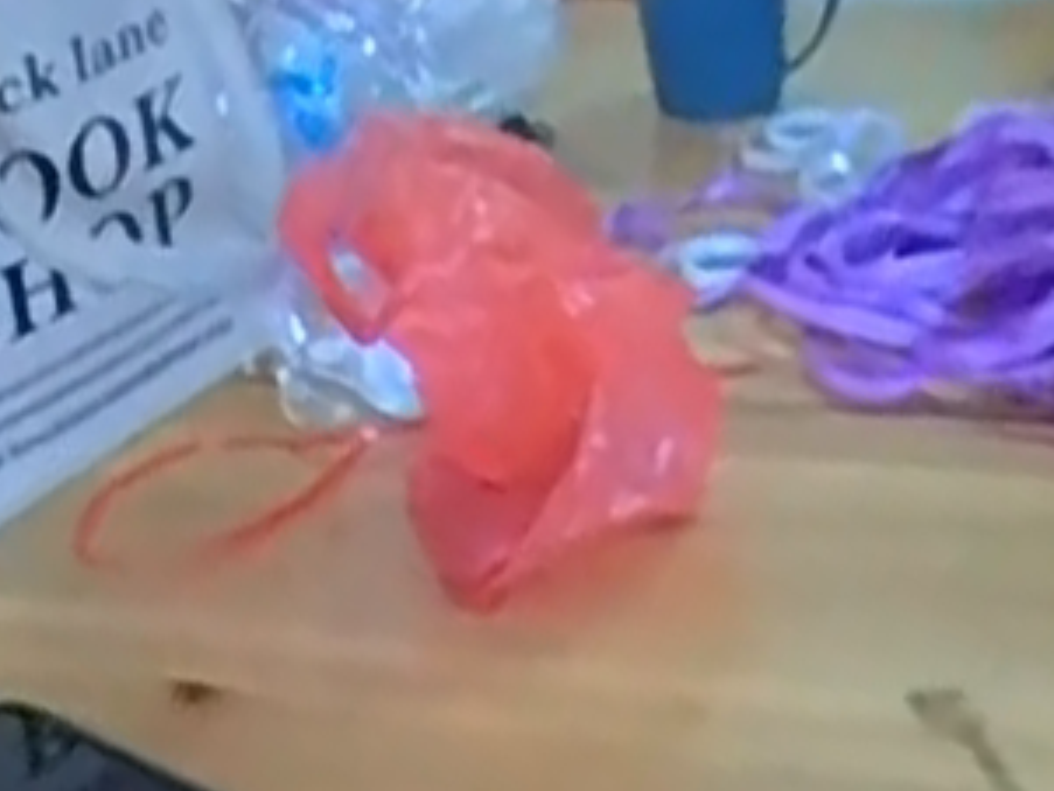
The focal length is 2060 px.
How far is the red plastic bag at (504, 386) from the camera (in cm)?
71.6
